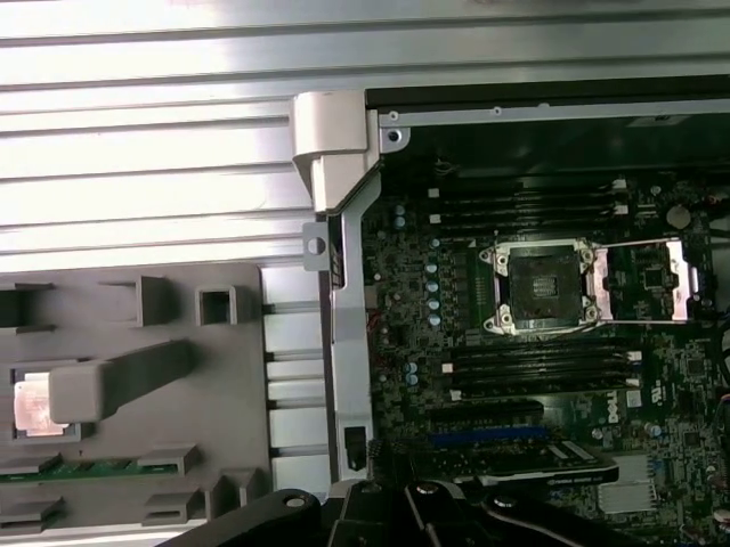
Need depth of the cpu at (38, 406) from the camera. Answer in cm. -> That's 35.0 cm.
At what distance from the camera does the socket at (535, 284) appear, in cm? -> Around 36.2 cm.
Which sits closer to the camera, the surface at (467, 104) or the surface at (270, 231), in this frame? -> Should be the surface at (467, 104).
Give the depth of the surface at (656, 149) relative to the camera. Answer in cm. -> Estimated at 29.9 cm.
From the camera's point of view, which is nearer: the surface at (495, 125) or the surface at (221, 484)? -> Closer: the surface at (495, 125)
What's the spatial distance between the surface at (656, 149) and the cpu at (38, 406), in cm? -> Around 49.1 cm.
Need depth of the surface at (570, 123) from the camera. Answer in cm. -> Depth: 22.6 cm.
